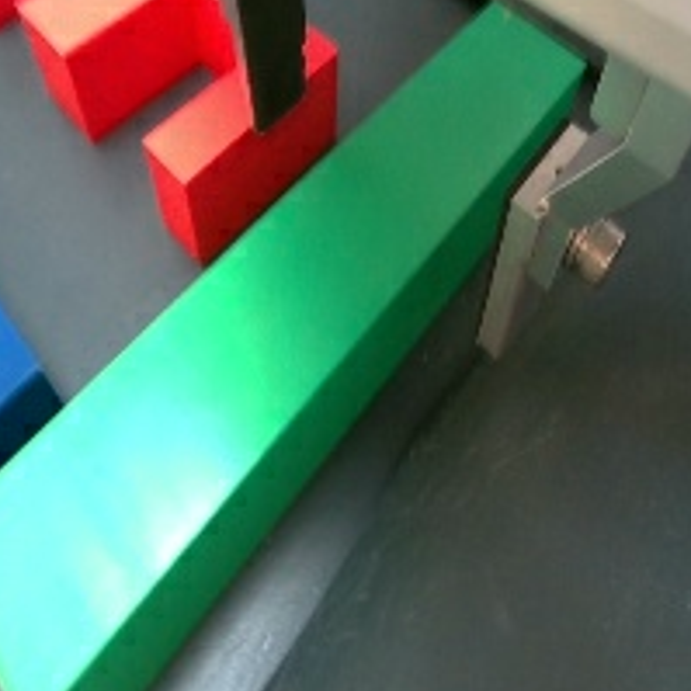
Question: Going by depth from the camera, is pixel column 411, row 498 the nearer one relative to pixel column 119, row 43?
a: Yes
b: No
Answer: a

Question: Looking at this photo, would you say pixel column 536, row 585 is nearer to the camera than pixel column 408, row 418?
a: No
b: Yes
Answer: b

Question: Based on this photo, what's the distance between pixel column 411, row 498 and pixel column 536, row 585?
a: 0.041 m
b: 0.019 m
c: 0.004 m
d: 0.009 m
Answer: a

Question: For this image, determine the depth of pixel column 57, row 147.
a: 0.202 m
b: 0.406 m
c: 0.100 m
d: 0.050 m
Answer: a

Question: From where the camera is, is pixel column 390, row 404 the more distant one compared to pixel column 147, row 682?
a: No
b: Yes
Answer: b

